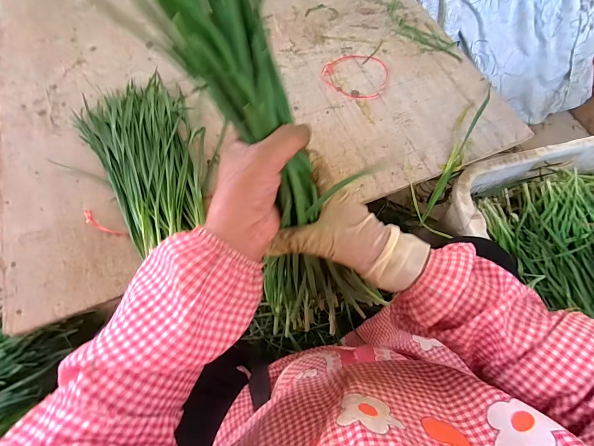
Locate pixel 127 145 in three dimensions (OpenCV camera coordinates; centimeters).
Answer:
(-28.8, -13.2, 52.7)

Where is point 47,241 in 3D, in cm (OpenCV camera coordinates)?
(-40.0, 3.0, 49.6)

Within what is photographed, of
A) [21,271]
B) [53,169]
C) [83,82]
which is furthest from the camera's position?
[83,82]

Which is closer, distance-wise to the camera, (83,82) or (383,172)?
(383,172)

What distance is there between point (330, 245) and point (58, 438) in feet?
0.712

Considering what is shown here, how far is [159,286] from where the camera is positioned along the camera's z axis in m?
0.215

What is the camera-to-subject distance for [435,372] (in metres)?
0.290

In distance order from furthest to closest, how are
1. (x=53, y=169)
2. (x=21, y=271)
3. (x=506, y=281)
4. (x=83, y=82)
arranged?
(x=83, y=82)
(x=53, y=169)
(x=21, y=271)
(x=506, y=281)

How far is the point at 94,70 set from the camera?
2.125ft

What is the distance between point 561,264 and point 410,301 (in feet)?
1.470

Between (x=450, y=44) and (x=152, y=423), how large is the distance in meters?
0.776

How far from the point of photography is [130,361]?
0.193m

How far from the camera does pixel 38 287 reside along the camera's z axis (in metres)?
0.465

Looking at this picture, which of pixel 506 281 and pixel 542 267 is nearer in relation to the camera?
pixel 506 281

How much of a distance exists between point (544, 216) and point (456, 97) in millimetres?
272

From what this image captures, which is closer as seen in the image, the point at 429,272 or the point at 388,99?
the point at 429,272

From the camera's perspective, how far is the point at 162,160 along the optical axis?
510 millimetres

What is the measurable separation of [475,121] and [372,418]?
0.523 metres

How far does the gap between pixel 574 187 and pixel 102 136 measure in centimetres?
83.0

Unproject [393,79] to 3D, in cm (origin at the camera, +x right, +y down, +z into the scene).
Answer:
(19.2, -28.5, 61.4)

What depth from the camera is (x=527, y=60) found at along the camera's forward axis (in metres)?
0.862

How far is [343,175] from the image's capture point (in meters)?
0.536

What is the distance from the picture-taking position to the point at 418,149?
55.2 centimetres
